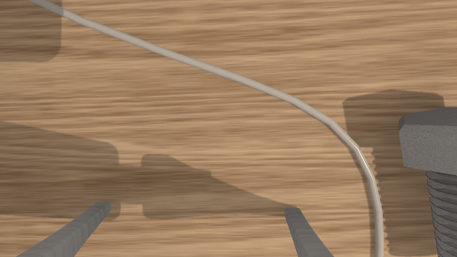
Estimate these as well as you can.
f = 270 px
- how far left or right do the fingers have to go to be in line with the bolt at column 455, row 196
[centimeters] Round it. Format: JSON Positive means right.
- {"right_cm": 9}
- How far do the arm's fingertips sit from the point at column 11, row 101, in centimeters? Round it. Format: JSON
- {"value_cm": 9}
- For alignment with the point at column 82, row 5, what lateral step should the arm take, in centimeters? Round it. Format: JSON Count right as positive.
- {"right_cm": -5}
